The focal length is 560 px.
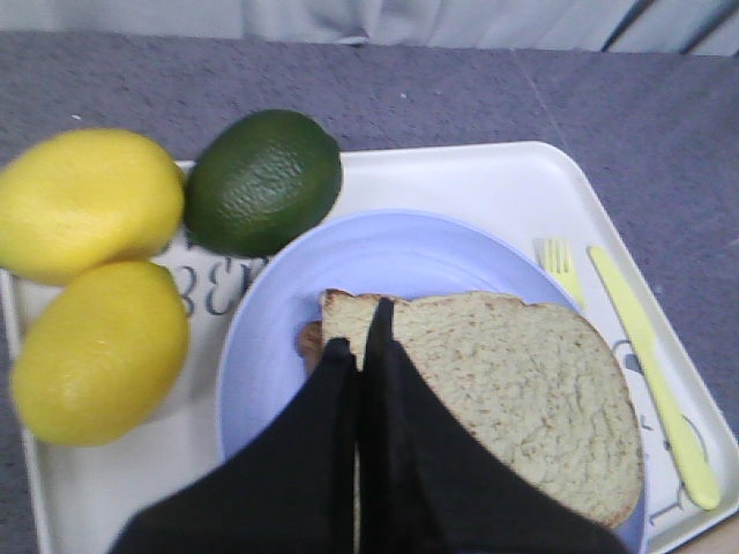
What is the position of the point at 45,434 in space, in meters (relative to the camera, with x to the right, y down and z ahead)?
(-0.118, 0.067, 0.207)

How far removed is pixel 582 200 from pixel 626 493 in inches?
9.34

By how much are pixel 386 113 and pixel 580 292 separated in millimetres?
184

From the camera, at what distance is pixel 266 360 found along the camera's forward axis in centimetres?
28.8

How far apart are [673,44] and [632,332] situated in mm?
375

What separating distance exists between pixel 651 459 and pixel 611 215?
7.39 inches

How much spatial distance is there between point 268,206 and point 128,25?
0.172 meters

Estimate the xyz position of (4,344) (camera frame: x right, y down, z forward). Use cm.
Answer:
(-15.9, 4.0, 24.8)

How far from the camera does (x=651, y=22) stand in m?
0.548

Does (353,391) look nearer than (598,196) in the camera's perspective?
Yes

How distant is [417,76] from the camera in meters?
0.440

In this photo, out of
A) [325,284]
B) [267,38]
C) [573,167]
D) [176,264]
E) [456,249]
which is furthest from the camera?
[573,167]

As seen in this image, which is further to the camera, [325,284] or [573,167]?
[573,167]

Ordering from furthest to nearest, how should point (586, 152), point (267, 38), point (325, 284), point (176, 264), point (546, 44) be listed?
1. point (546, 44)
2. point (586, 152)
3. point (267, 38)
4. point (325, 284)
5. point (176, 264)

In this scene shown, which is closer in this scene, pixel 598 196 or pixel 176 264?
pixel 176 264

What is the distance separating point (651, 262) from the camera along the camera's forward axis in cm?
44.1

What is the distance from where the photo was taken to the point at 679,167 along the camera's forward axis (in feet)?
1.697

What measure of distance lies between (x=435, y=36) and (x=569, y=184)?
0.516 feet

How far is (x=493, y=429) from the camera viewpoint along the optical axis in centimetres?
24.6

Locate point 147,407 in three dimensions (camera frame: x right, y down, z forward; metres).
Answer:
(-0.089, 0.063, 0.228)

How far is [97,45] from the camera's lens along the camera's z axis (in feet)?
1.109

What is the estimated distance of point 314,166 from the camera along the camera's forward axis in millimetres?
278

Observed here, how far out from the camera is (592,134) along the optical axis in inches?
19.37
